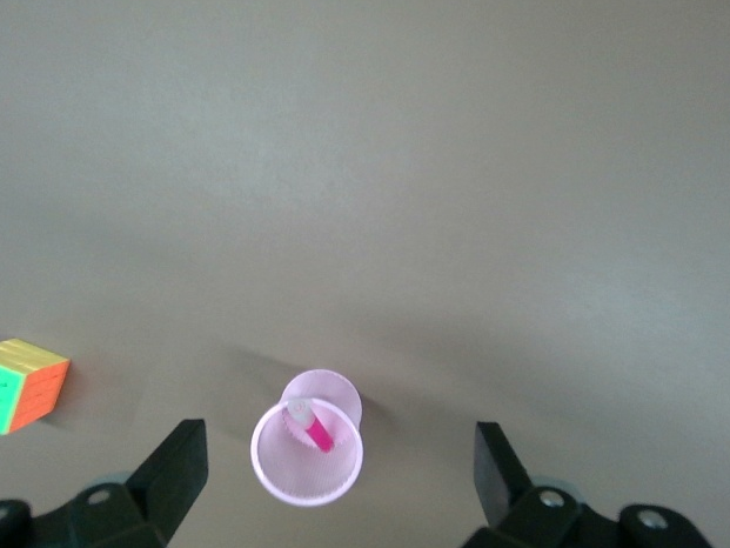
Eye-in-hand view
[INFO] distance camera to the point at <315, 343>: 18.1 in
[INFO] 3D distance between the point at <388, 241> and the coloured puzzle cube at <27, 385>: 14.1 in
[INFO] the coloured puzzle cube at <27, 385> range from camera: 16.3 in
[INFO] direct distance the point at <454, 450>–the point at <315, 343>: 7.0 in
